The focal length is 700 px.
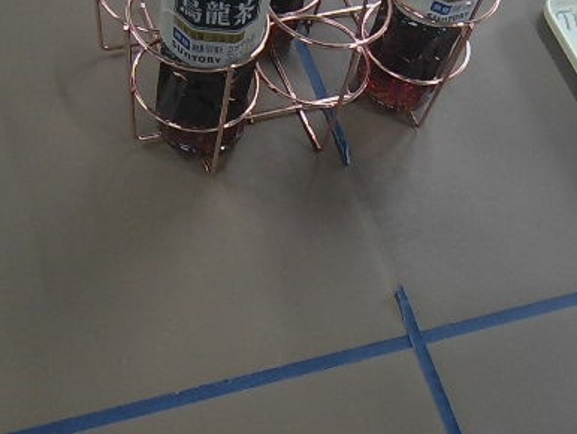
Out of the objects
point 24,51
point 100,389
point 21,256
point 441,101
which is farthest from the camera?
point 441,101

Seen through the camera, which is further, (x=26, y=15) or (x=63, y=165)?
(x=26, y=15)

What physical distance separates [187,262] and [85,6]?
242 millimetres

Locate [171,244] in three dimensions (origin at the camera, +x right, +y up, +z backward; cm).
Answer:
(-8.1, -1.9, -48.2)

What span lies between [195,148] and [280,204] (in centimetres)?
7.3

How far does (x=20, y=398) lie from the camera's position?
1.361 feet

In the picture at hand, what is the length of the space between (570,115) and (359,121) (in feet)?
0.632

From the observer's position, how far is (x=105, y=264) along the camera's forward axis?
1.531 feet

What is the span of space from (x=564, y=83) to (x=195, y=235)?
36.4 cm

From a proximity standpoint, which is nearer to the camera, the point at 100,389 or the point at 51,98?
the point at 100,389

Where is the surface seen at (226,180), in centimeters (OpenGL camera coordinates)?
(-4.5, 2.7, -51.5)

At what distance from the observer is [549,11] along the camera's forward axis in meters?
0.656

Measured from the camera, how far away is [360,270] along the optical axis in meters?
0.495

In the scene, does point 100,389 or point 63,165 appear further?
point 63,165

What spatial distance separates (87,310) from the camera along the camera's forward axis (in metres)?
0.449

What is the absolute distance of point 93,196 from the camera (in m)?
0.491

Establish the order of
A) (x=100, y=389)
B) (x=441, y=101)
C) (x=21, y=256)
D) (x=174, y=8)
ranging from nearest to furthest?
(x=174, y=8), (x=100, y=389), (x=21, y=256), (x=441, y=101)

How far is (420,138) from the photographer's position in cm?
56.4

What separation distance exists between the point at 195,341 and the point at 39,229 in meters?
0.130

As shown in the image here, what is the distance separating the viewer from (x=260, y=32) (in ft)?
1.392

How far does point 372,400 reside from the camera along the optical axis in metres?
0.447

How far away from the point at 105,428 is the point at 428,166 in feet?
1.014

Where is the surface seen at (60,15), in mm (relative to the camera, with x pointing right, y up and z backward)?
(-179, 158, -569)
